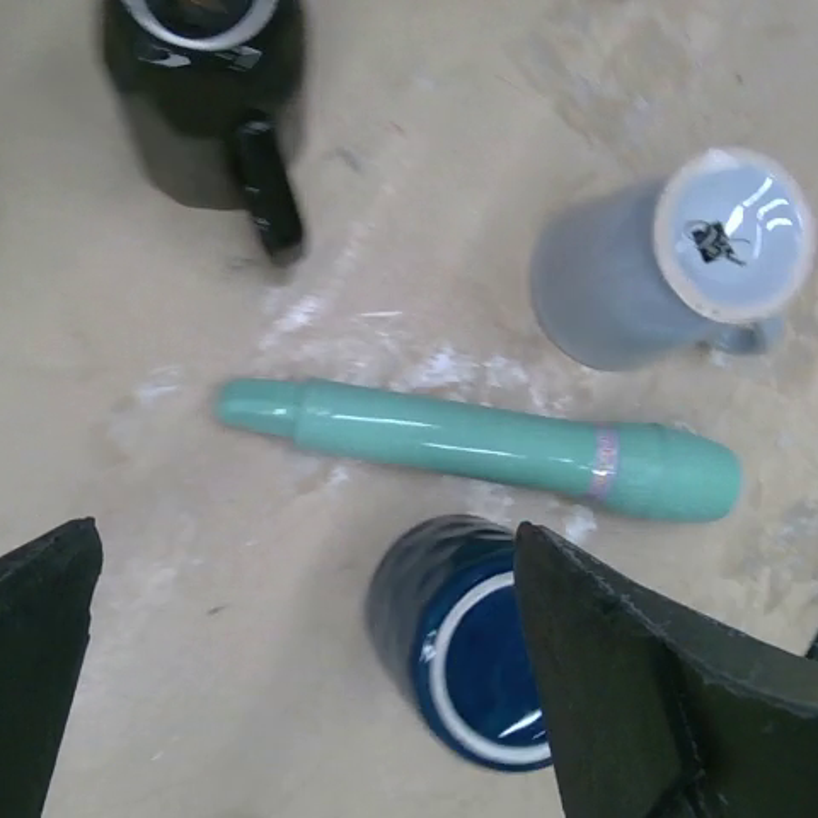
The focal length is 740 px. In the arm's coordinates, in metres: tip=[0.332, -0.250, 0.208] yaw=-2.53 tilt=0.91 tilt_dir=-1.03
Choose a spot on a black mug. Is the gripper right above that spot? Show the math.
Black mug: at (200, 55)
Where the gripper would land: (286, 492)
Error right in the image ≈ -0.032 m
Error up in the image ≈ 0.148 m
Image right, in the arm's axes = (cos(yaw), sin(yaw)) = (cos(-2.53), sin(-2.53)) = (-0.819, -0.574)
Image up, in the arm's axes = (-sin(yaw), cos(yaw)) = (0.574, -0.819)
Move = error right × image right + error up × image up = -0.032 × (-0.819, -0.574) + 0.148 × (0.574, -0.819) = (0.111, -0.103) m
New position = tip + move = (0.332, -0.250) + (0.111, -0.103) = (0.443, -0.353) m
Length of the move = √(0.111² + (-0.103)²) = 0.151 m
Lined up (within 0.02 m)? 0.151 ≥ 0.02, so no
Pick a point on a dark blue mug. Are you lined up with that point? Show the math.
Dark blue mug: at (442, 612)
Where the gripper would land: (286, 492)
Error right in the image ≈ 0.055 m
Error up in the image ≈ -0.040 m
Image right, in the arm's axes = (cos(yaw), sin(yaw)) = (cos(-2.53), sin(-2.53)) = (-0.819, -0.574)
Image up, in the arm's axes = (-sin(yaw), cos(yaw)) = (0.574, -0.819)
Move = error right × image right + error up × image up = 0.055 × (-0.819, -0.574) + (-0.040) × (0.574, -0.819) = (-0.068, 0.001) m
New position = tip + move = (0.332, -0.250) + (-0.068, 0.001) = (0.264, -0.249) m
Length of the move = √((-0.068)² + 0.001²) = 0.068 m
Lined up (within 0.02 m)? 0.068 ≥ 0.02, so no
